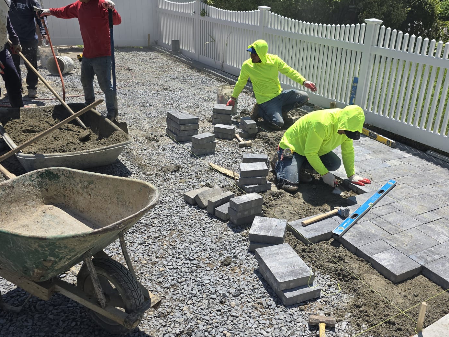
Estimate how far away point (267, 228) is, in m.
4.035
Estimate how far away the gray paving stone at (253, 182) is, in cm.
503.5
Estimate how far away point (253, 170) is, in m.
5.004
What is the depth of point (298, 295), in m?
3.407
